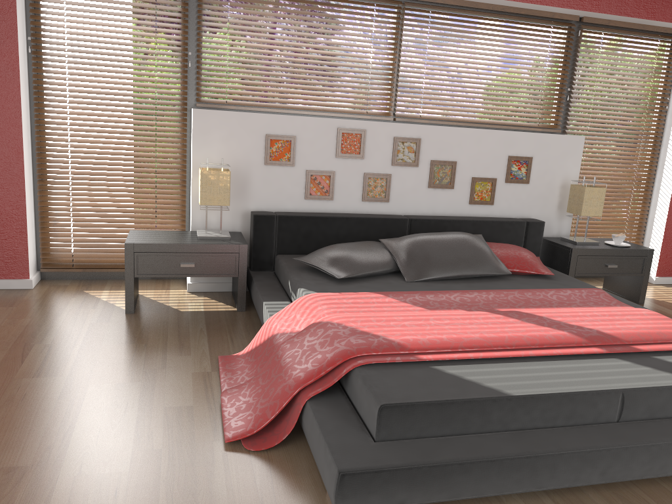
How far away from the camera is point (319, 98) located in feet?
13.6

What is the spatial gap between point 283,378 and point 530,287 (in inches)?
70.5

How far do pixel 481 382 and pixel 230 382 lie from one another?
112 cm

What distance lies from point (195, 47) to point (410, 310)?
93.3 inches

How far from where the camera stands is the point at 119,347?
9.58ft

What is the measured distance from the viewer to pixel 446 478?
1771mm

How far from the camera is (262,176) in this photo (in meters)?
3.87

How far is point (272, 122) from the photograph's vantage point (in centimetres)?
381

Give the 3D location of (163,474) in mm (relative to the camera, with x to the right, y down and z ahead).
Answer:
(-571, 736, 1921)

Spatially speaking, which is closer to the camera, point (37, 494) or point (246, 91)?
point (37, 494)

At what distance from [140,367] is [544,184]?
3.21m

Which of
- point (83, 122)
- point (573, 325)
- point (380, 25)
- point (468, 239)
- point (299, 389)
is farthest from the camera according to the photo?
point (380, 25)

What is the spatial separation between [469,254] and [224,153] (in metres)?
1.69

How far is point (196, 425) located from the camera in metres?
2.24

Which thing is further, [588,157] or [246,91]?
[588,157]

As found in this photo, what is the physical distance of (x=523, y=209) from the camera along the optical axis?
4433 mm

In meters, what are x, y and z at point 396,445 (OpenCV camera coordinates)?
(0.19, 0.61, 1.84)

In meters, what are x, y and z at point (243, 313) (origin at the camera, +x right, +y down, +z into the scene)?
(-0.56, 0.38, 3.56)

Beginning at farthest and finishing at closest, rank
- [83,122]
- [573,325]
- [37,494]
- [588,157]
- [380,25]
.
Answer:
[588,157] → [380,25] → [83,122] → [573,325] → [37,494]

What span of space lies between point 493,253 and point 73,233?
279 cm

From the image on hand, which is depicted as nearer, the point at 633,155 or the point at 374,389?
the point at 374,389

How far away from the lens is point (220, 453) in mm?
2067

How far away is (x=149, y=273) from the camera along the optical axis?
3.40 meters
